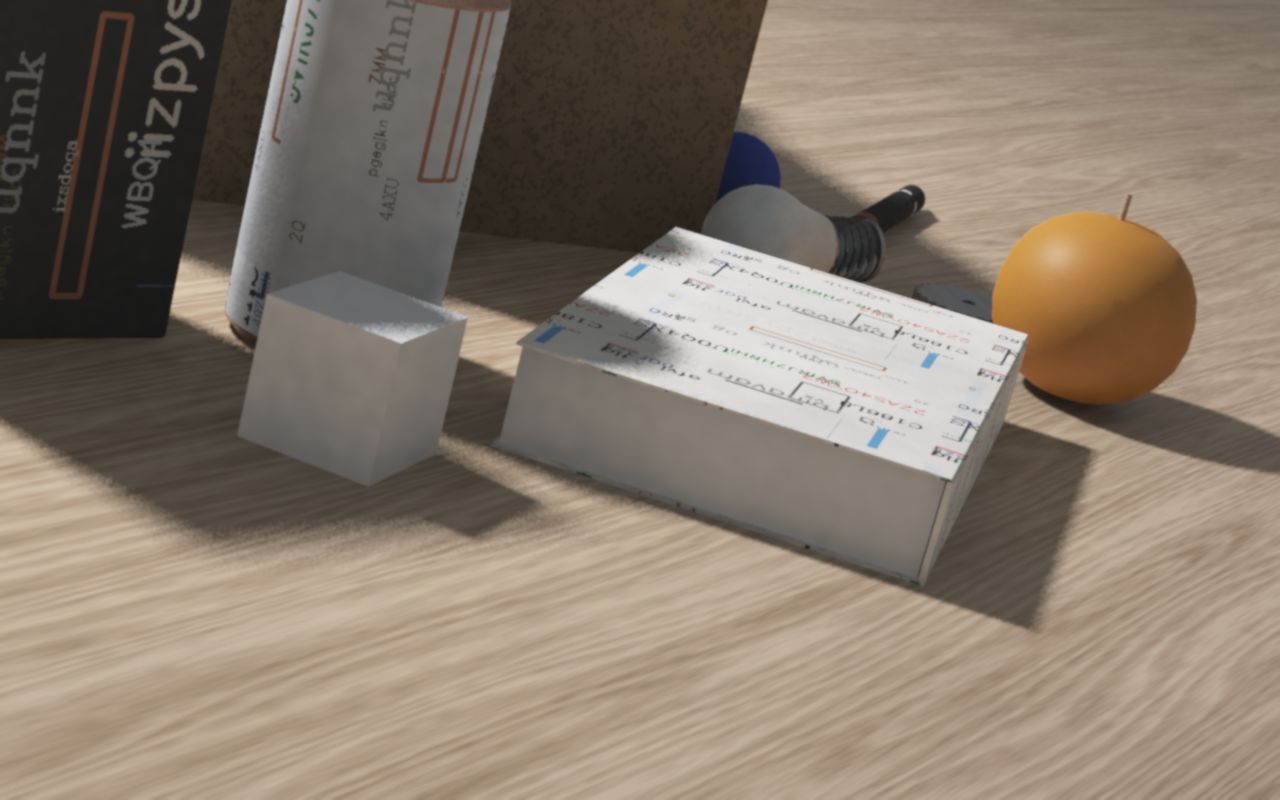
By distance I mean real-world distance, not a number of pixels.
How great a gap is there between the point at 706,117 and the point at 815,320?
0.583ft

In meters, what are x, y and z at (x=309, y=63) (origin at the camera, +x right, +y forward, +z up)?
(-0.098, 0.761, 0.099)

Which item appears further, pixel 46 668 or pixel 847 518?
pixel 847 518

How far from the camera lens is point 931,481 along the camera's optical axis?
0.73 meters

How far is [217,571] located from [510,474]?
13.4 cm

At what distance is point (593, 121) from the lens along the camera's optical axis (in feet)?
3.24

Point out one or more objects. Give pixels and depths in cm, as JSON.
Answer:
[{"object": "marker", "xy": [895, 207], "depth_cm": 116.1}, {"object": "block", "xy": [351, 376], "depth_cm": 69.7}]

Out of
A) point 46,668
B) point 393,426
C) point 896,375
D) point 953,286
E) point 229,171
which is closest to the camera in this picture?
point 46,668

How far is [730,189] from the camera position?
42.41 inches

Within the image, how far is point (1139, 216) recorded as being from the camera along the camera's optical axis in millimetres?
1349

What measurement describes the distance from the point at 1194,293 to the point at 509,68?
0.27 metres

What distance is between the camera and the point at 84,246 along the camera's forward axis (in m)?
0.75

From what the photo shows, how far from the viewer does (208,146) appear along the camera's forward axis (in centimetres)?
92.7

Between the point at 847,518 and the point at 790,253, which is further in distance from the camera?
the point at 790,253

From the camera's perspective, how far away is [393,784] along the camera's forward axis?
54.1 cm

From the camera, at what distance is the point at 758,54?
154.2cm

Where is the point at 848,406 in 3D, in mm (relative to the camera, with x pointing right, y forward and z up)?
(62, 769, -2)

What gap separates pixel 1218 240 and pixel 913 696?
0.74 meters
